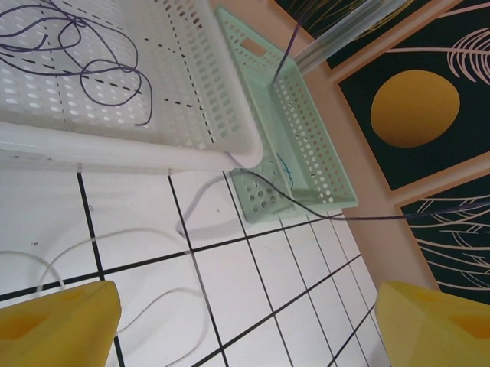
From the hand's current position, the white basket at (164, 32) is to the left.
The along-axis distance from the fingertips to the white basket works out to 36.4 centimetres.
In the camera picture, the jaws need to travel toward the white basket by going up.
